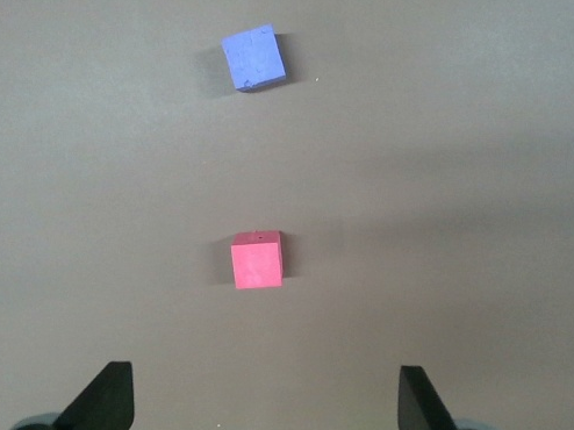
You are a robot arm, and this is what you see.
Relative to the block at (251,50), how far left/right, up/down and forward/back is the red-pink cube at (257,250), using the camera's directions? Answer in centimetres. Positive means left and down and forward. Format: JSON
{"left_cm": -0.3, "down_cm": 23.5, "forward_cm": 5.2}

I'm curious, is the red-pink cube at (257,250) wider than 10 cm? Format: JSON
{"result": false}

Is the block at (251,50) narrower than a width of 10 cm? Format: JSON
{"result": true}

